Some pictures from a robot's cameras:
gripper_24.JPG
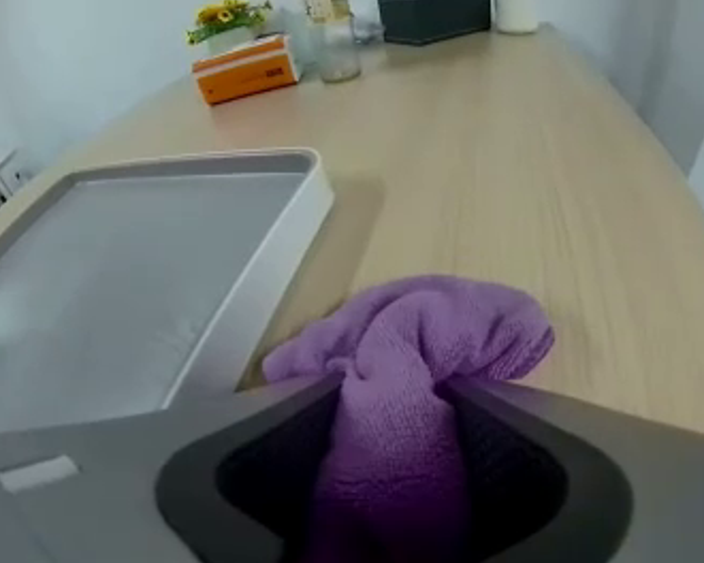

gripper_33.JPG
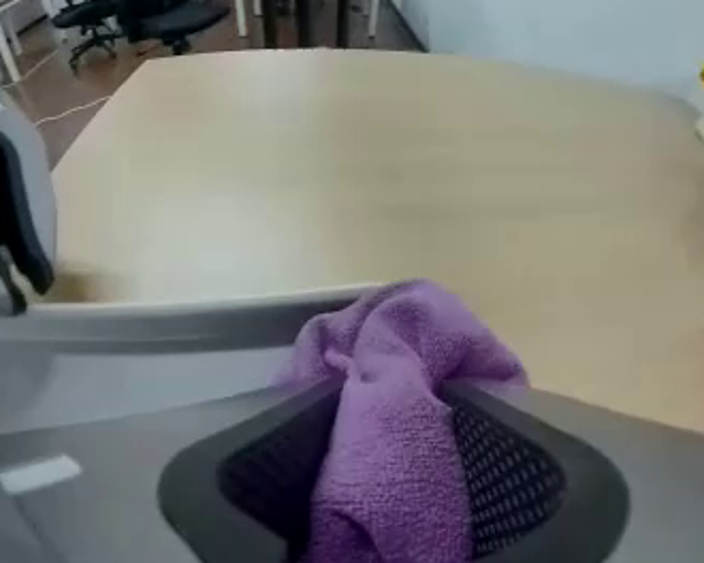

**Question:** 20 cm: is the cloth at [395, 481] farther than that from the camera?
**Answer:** no

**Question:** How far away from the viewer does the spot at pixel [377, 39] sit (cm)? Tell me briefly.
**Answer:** Roughly 220.6 cm from the viewpoint.

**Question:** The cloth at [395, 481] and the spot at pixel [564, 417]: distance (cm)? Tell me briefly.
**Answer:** I'd say 4.7 cm.

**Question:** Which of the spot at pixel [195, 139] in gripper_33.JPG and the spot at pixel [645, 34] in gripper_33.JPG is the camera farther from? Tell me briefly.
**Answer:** The spot at pixel [645, 34] in gripper_33.JPG lies farther out.

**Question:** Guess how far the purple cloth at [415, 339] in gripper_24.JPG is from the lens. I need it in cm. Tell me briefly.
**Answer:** Its depth is about 10.8 cm.

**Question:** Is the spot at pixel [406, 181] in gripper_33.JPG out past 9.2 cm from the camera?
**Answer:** yes

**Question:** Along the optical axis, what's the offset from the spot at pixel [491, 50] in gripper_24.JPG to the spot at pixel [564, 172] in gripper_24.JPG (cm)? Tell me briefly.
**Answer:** Around -21.9 cm, I think.

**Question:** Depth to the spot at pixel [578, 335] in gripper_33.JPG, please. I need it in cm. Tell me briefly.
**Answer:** Roughly 15.7 cm from the viewpoint.

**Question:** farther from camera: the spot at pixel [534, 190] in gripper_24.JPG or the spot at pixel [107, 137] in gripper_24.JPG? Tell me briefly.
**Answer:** The spot at pixel [107, 137] in gripper_24.JPG, it's more distant.

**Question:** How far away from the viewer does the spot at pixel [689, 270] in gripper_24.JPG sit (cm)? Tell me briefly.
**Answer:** It's 11.3 cm away.

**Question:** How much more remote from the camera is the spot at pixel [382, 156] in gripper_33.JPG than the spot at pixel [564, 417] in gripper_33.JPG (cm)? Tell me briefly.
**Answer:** Something like 16.4 cm.

